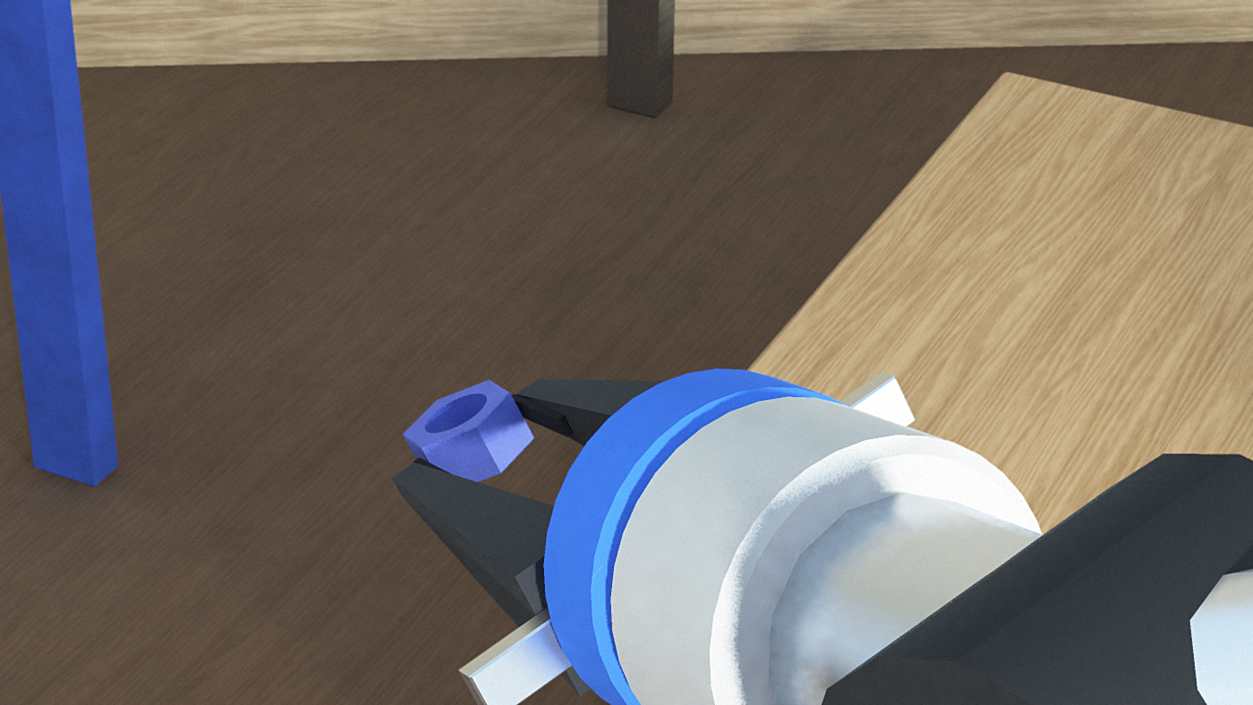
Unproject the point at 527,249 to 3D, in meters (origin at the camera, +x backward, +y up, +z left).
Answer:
(-2.582, 0.093, 0.089)

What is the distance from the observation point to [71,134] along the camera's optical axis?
82.94 inches

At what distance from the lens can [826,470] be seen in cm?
52.0

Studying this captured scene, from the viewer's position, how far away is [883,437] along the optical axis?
20.73 inches

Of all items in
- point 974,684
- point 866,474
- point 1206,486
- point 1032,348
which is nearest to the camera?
point 974,684

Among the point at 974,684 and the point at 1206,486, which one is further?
the point at 1206,486

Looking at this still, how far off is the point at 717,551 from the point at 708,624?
13 mm

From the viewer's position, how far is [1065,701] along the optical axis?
425 millimetres

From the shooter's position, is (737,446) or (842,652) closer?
(842,652)

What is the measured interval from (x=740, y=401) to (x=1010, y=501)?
2.34 inches

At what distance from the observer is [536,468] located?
7.523ft

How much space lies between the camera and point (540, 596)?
0.590m

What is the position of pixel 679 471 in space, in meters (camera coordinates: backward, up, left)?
(-0.547, -0.023, -0.010)

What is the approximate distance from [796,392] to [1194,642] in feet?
0.480

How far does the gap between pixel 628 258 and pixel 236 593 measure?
577 mm

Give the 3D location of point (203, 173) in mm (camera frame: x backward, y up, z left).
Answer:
(-2694, 168, 396)

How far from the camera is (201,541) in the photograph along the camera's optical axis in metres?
2.205

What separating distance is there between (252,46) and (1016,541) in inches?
96.38

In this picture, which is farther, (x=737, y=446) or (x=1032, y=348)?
(x=1032, y=348)

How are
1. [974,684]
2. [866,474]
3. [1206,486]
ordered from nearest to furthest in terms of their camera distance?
1. [974,684]
2. [1206,486]
3. [866,474]

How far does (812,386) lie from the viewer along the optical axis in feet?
5.328

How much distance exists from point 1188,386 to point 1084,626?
121.4cm

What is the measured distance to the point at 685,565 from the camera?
0.529m
